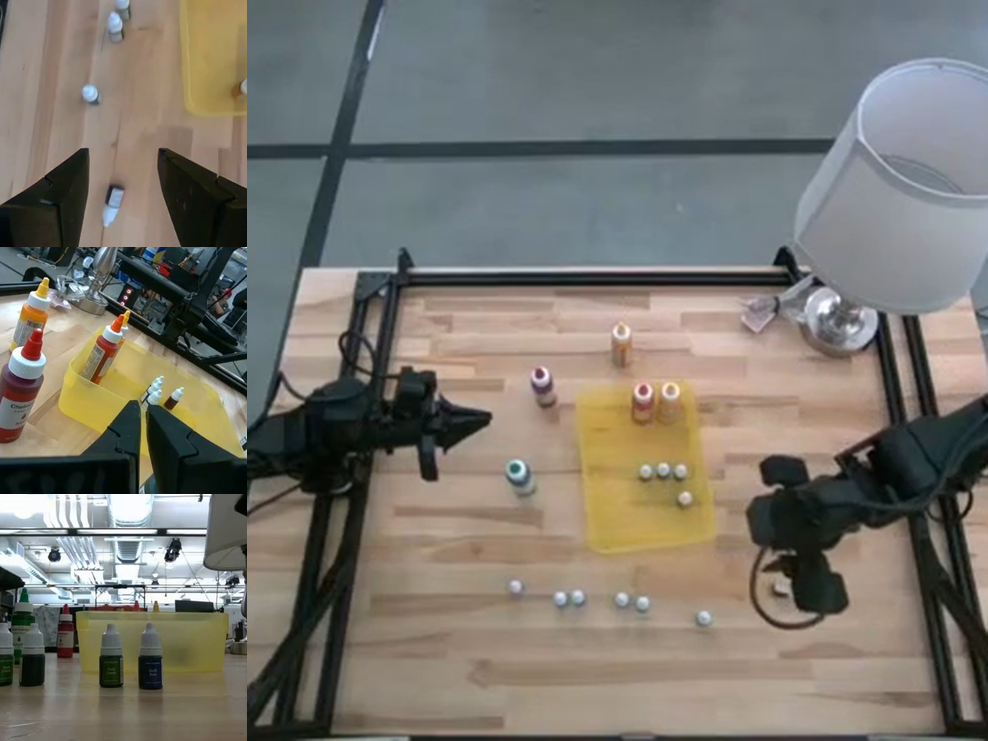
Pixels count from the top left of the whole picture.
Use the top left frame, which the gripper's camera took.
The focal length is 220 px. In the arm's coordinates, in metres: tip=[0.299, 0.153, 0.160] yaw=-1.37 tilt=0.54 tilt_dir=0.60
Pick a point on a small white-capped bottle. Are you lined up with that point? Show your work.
Small white-capped bottle: at (111, 204)
Where the gripper would land: (145, 156)
Error right in the picture: about -0.038 m
Error up in the picture: about -0.053 m
Picture right, in the arm's axes = (cos(yaw), sin(yaw)) = (cos(-1.37), sin(-1.37)) = (0.199, -0.980)
Picture up, in the arm's axes = (-sin(yaw), cos(yaw)) = (0.980, 0.199)
Move = error right * picture right + error up * picture up = -0.038 * (0.199, -0.980) + (-0.053) * (0.980, 0.199) = (-0.060, 0.027) m
New position = tip + move = (0.299, 0.153) + (-0.060, 0.027) = (0.239, 0.180) m
Length of the move = sqrt((-0.060)^2 + 0.027^2) = 0.066 m
Lined up (within 0.02 m)? 0.066 >= 0.02, so no
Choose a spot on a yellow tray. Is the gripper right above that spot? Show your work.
Yellow tray: at (217, 68)
Where the gripper would land: (145, 156)
Error right in the picture: about 0.088 m
Error up in the picture: about 0.107 m
Picture right, in the arm's axes = (cos(yaw), sin(yaw)) = (cos(-1.37), sin(-1.37)) = (0.199, -0.980)
Picture up, in the arm's axes = (-sin(yaw), cos(yaw)) = (0.980, 0.199)
Move = error right * picture right + error up * picture up = 0.088 * (0.199, -0.980) + 0.107 * (0.980, 0.199) = (0.122, -0.065) m
New position = tip + move = (0.299, 0.153) + (0.122, -0.065) = (0.421, 0.088) m
Length of the move = sqrt(0.122^2 + (-0.065)^2) = 0.138 m
Lined up (within 0.02 m)? 0.138 >= 0.02, so no
